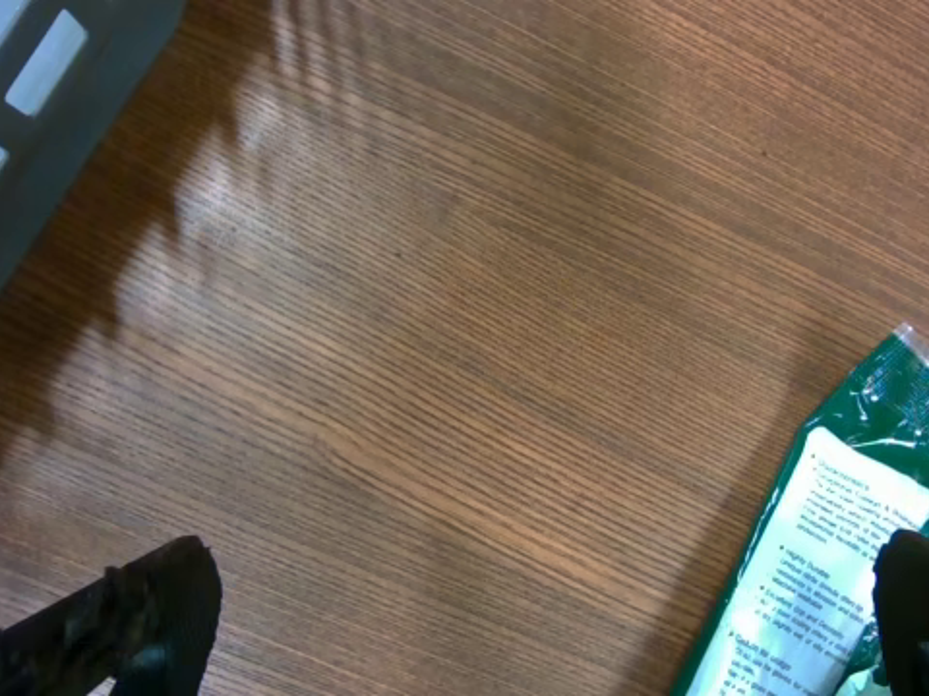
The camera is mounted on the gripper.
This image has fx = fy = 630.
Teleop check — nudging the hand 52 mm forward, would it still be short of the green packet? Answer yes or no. yes
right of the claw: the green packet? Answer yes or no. yes
